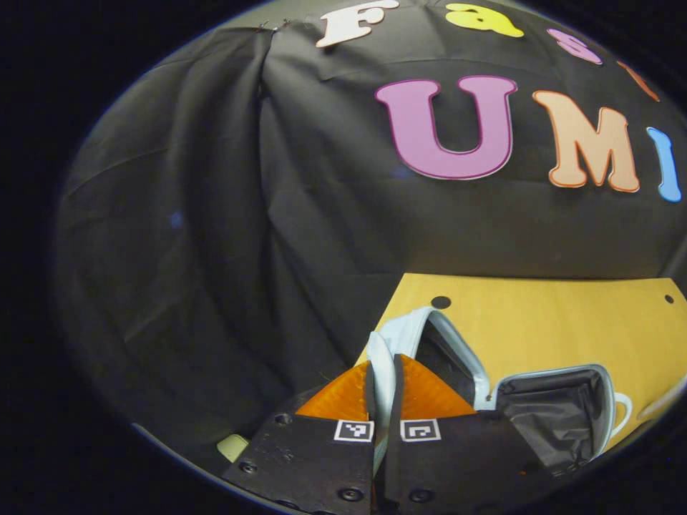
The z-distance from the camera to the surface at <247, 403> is 0.598 metres.
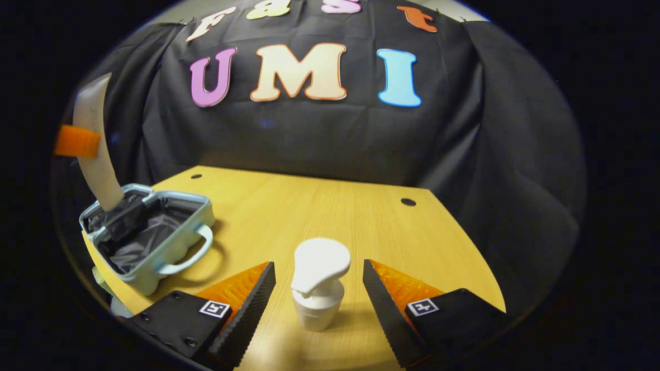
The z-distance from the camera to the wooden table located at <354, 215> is 0.478 metres.
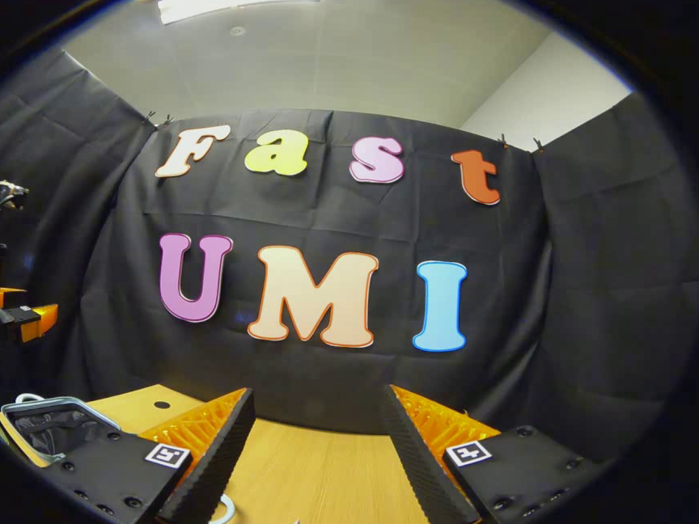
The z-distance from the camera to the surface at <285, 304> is 0.734 metres.
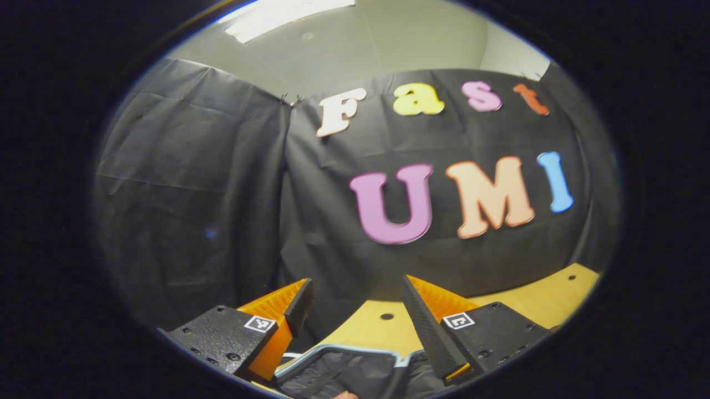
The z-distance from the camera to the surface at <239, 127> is 0.706 metres.
